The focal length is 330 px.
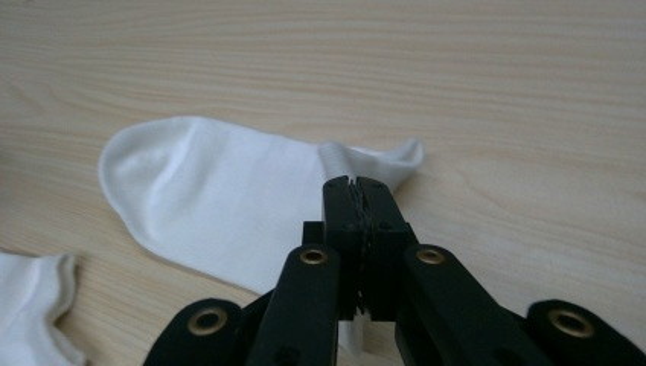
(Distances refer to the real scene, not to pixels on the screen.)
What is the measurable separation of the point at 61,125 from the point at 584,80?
1.071 feet

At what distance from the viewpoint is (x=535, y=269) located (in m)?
0.125

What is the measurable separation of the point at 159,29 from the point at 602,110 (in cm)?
31.4

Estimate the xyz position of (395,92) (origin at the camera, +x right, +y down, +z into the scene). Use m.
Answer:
(0.042, -0.052, 0.190)

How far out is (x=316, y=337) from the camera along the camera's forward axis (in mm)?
50

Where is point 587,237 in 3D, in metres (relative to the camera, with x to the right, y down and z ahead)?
(0.103, 0.021, 0.128)

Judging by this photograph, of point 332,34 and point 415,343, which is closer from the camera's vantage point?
point 415,343

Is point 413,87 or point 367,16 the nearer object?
point 413,87

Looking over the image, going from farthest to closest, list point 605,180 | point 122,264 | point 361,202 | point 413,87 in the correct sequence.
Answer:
point 413,87
point 122,264
point 605,180
point 361,202

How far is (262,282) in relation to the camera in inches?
5.05

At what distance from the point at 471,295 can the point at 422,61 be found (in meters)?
0.173

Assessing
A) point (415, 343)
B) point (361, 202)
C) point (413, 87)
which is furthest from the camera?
point (413, 87)

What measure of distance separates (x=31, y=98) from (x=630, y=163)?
1.267 ft

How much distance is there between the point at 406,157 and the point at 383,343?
8.3 centimetres

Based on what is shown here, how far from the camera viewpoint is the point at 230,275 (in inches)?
5.60

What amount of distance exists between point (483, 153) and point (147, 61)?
0.249 meters

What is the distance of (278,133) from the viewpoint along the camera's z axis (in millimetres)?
190

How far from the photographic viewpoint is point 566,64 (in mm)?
178

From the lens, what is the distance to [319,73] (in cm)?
21.1

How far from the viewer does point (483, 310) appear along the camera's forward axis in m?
0.055

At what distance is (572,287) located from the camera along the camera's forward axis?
0.393 ft

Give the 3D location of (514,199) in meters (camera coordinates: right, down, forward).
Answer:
(0.083, 0.007, 0.142)
